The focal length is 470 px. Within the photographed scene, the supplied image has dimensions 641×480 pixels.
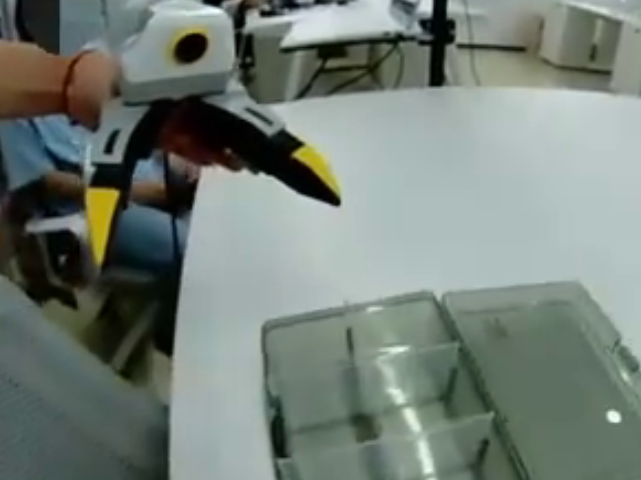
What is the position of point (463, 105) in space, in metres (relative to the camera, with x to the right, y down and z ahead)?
(0.229, -0.241, 0.762)

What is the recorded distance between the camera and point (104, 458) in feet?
0.819

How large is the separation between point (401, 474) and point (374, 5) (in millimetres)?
2653

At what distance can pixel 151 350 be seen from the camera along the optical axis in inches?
53.35

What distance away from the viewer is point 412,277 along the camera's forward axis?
38.5 cm

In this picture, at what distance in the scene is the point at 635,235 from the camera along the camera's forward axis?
16.28 inches

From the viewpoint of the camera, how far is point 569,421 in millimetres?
226

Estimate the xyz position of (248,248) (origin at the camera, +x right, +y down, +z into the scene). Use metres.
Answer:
(-0.069, 0.007, 0.452)

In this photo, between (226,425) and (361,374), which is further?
(226,425)

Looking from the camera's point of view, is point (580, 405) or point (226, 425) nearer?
point (580, 405)

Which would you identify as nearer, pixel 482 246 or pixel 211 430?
pixel 211 430

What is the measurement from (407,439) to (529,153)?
495mm

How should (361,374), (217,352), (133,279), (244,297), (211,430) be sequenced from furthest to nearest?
(133,279), (244,297), (217,352), (211,430), (361,374)

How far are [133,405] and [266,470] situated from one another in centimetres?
10.5

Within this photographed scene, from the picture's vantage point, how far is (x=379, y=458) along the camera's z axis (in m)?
0.217

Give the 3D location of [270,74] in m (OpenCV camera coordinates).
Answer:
(-0.337, -1.010, 2.723)

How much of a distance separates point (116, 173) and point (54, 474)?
0.544 feet

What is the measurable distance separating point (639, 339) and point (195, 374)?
1.128 feet

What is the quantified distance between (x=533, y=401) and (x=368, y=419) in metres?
0.103

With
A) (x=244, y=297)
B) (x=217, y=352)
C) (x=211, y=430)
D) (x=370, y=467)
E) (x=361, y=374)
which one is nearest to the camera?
(x=370, y=467)

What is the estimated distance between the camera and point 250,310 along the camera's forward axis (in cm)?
37.7

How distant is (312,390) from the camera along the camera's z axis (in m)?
0.257

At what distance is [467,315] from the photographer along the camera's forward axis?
0.300 meters
